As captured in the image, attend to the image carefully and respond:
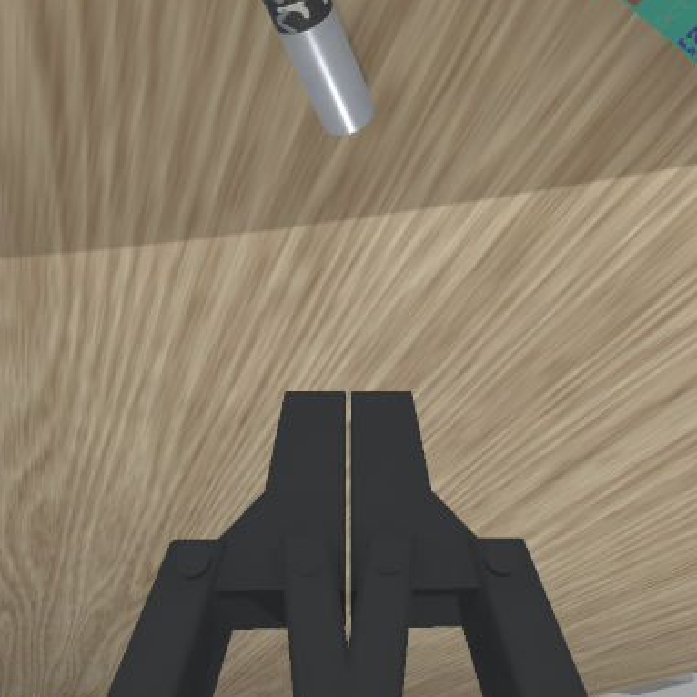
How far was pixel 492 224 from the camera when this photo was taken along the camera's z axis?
11.28 inches

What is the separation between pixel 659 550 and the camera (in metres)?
0.603

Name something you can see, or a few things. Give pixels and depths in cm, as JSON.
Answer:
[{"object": "battery", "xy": [306, 20], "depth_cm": 19.5}]

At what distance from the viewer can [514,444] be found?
0.450m

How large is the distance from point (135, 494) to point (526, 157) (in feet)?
1.286

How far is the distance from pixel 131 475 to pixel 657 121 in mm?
403

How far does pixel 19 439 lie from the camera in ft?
1.517

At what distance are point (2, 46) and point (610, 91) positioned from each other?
7.85 inches

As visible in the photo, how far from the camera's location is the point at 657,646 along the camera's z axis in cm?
88.3

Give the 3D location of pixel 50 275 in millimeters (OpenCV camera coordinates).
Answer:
(-134, -33, 323)

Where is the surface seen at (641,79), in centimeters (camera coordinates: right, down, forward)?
(9.7, -8.9, 22.7)

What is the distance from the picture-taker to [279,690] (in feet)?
3.868

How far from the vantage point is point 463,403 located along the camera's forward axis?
40.9 cm

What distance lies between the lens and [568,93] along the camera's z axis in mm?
233
